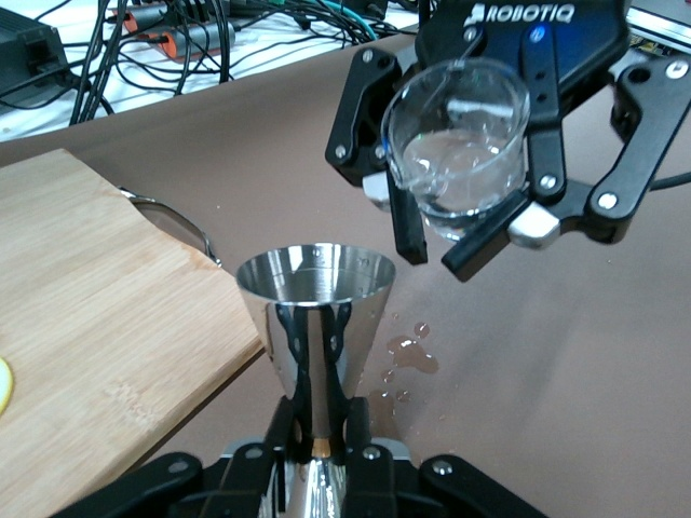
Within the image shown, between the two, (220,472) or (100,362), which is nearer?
(220,472)

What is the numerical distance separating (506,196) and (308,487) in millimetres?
123

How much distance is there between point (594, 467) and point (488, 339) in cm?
9.7

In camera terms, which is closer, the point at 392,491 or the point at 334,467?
the point at 392,491

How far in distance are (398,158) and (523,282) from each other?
0.784 ft

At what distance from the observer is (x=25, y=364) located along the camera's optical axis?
0.690ft

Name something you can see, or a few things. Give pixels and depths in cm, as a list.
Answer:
- jigger (315,313): 10.6 cm
- cup (458,152): 14.8 cm

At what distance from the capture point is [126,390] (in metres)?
0.211

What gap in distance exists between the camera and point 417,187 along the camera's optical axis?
147mm

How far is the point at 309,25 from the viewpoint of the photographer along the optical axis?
2.223ft

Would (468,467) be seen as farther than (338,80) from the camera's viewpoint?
No

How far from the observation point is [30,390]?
20.3cm

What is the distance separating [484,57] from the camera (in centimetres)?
17.2

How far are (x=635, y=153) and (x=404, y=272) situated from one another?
197 mm

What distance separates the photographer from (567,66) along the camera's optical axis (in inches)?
6.27

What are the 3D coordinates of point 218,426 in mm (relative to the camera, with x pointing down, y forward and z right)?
(88, 225, -70)

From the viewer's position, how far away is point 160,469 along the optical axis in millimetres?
107

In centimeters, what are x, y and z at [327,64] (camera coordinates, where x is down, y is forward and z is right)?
(-27.9, 58.2, -3.0)
